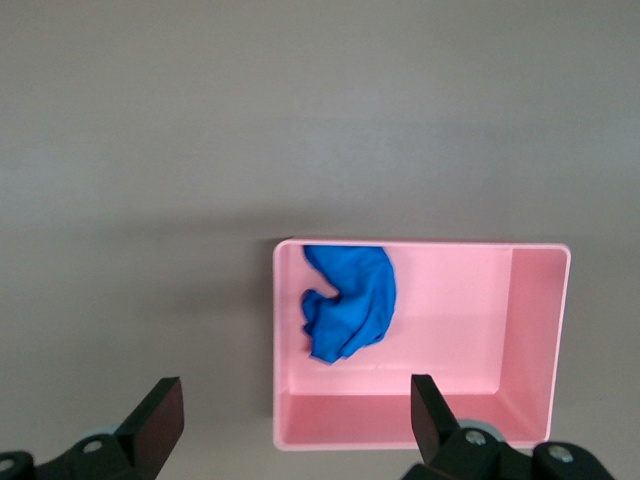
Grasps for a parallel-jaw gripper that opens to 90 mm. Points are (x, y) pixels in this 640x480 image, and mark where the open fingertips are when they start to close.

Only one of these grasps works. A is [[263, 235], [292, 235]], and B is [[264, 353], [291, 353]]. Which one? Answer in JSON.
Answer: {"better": "B", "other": "finger_hits_object"}

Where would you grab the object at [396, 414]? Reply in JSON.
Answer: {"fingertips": [[258, 373], [298, 377]]}

